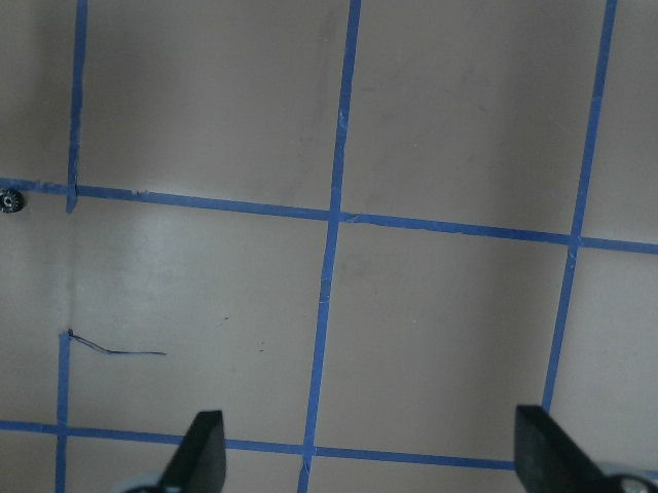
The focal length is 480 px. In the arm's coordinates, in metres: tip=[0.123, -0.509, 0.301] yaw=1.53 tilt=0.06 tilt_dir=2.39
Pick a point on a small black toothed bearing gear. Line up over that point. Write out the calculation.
Small black toothed bearing gear: pixel (12, 200)
Spot straight below the gripper: (332, 284)
Error right in the picture ≈ -0.294 m
Error up in the picture ≈ 0.087 m
Picture right, in the arm's axes = (cos(yaw), sin(yaw)) = (cos(1.53), sin(1.53)) = (0.041, 0.999)
Picture up, in the arm's axes = (-sin(yaw), cos(yaw)) = (-0.999, 0.041)
Move = error right × picture right + error up × picture up = -0.294 × (0.041, 0.999) + 0.087 × (-0.999, 0.041) = (-0.099, -0.290) m
New position = tip + move = (0.123, -0.509) + (-0.099, -0.290) = (0.024, -0.799) m
Length of the move = √((-0.099)² + (-0.290)²) = 0.306 m
Lined up before the move (within 0.02 m)? 0.306 ≥ 0.02, so no
